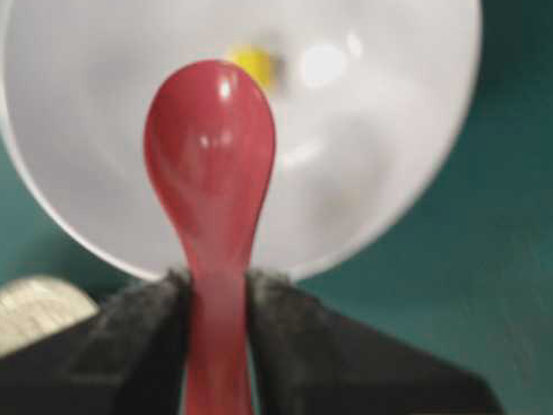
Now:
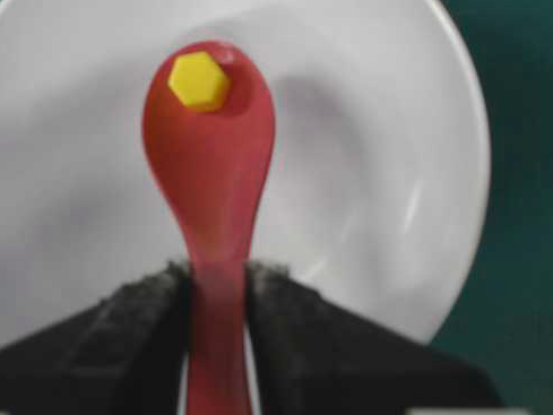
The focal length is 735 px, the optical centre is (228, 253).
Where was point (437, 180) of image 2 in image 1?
[452, 57]
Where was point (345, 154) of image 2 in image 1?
[381, 15]
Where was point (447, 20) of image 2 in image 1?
out of view
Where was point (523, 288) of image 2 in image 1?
[515, 165]
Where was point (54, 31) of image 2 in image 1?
out of view
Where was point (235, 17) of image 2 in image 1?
out of view
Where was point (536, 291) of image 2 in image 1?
[526, 169]
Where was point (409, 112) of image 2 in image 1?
out of view
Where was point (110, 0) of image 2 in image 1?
out of view
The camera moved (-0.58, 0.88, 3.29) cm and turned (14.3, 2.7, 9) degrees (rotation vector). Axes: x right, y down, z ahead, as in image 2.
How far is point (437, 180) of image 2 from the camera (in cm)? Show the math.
Match in image 1: (452, 57)
Lens distortion: small
Corrected for the turn = (452, 57) rotated by (-14.3, -2.7, -9) degrees = (389, 217)
Disparity in x = 389 − 437 = -48 px
Pixels from centre = 389 − 228 = 161 px
Depth = (focal length × move right − pixels from centre × move ahead) ÷ disparity = (735 × (-0.58) − 161 × 3.29) ÷ (-48) = (-426.3 − 529.69) ÷ (-48) = -955.99 ÷ (-48) = 19.9 cm
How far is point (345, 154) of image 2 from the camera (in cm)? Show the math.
Match in image 1: (381, 15)
Lens distortion: small
Corrected for the turn = (381, 15) rotated by (-14.3, -2.7, -9) degrees = (316, 190)
Disparity in y = 190 − 154 = 36 px
Pixels from centre = 190 − 253 = -63 px
Depth = (focal length × move down − pixels from centre × move ahead) ÷ disparity = (735 × 0.88 − (-63) × 3.29) ÷ 36 = (646.8 − (-207.27)) ÷ 36 = 854.07 ÷ 36 = 23.7 cm
